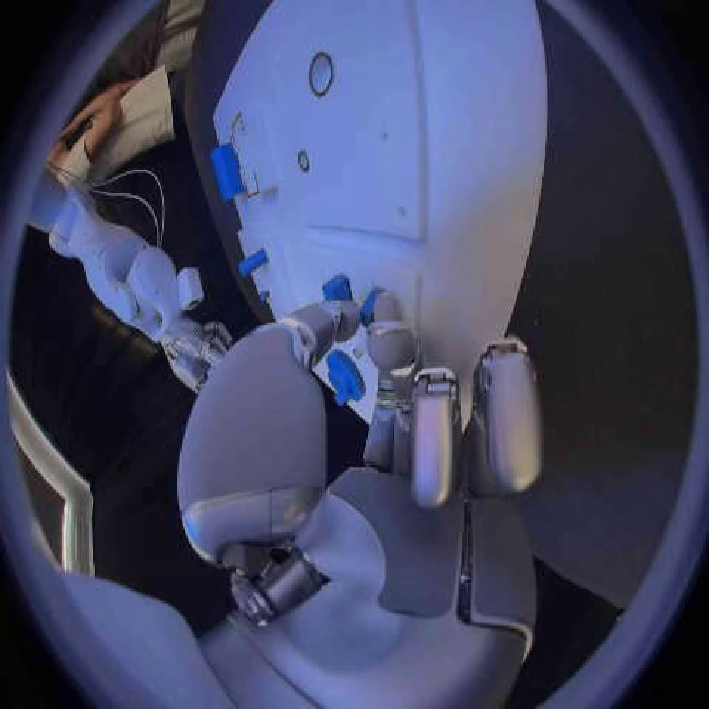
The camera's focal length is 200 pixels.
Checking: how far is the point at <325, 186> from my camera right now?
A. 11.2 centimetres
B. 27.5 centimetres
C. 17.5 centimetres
A.
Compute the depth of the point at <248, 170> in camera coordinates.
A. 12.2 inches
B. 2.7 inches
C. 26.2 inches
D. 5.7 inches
D.
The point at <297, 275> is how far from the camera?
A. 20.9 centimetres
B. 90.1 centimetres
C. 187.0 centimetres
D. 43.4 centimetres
A.
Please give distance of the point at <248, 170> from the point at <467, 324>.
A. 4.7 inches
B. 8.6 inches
B.
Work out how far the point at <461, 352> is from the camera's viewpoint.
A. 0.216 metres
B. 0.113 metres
B.
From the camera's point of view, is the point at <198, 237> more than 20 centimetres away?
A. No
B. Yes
B.
